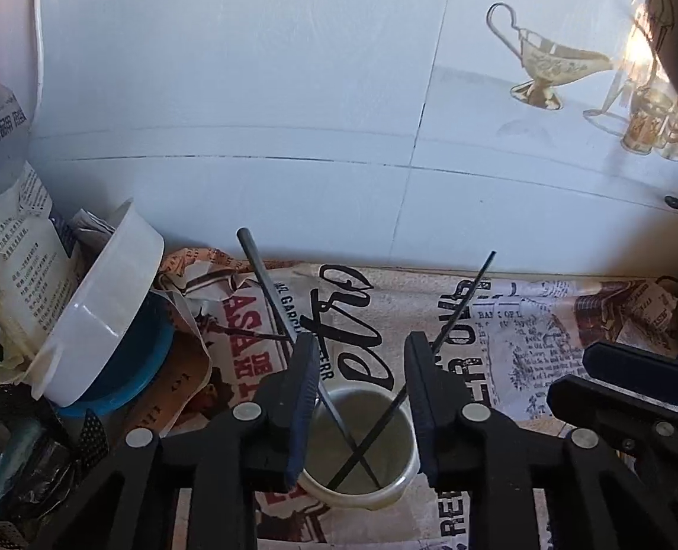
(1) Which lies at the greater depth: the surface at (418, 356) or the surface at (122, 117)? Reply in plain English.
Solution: The surface at (122, 117) is deeper.
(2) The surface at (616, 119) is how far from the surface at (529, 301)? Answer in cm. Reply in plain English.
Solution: It's about 26 centimeters.
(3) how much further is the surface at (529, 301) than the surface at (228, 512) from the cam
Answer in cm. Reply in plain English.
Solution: The gap is 38 centimeters.
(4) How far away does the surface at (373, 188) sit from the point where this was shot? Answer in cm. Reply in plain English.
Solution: 32 centimeters or so.
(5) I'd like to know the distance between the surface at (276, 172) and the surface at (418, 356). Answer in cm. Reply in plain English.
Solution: Roughly 25 centimeters.
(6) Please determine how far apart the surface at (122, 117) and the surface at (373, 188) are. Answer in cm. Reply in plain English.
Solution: They're about 24 centimeters apart.
